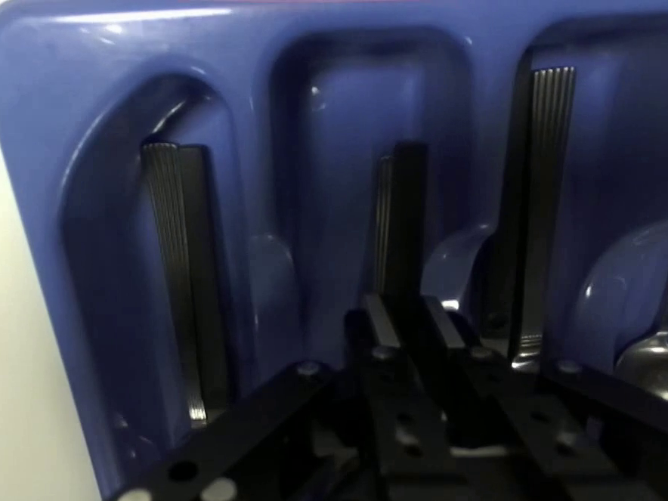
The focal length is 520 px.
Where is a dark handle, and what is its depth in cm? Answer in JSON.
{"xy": [407, 220], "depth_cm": 15.7}
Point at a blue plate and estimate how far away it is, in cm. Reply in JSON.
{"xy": [54, 69], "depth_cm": 14.5}
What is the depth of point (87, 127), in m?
0.15
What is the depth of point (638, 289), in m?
0.22
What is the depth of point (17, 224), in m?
0.21
